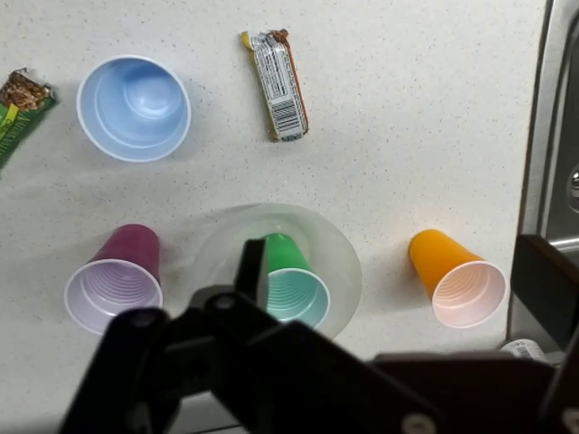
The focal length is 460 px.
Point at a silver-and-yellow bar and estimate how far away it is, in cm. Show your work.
Position in the image: (278, 87)
Edges: (263, 32), (289, 141)
Span in the image = √((289 - 263)² + (141 - 32)²) = 112 px
True span ≈ 11.9 cm
Distance = focal length · true span / span in the image = 460 · 11.9 / 112 = 48.9 cm
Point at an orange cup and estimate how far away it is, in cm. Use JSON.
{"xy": [438, 258], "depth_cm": 55.2}
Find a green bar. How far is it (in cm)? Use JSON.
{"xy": [3, 124], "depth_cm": 47.2}
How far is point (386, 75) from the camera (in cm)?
52.8
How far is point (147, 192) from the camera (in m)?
0.539
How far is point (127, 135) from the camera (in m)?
0.416
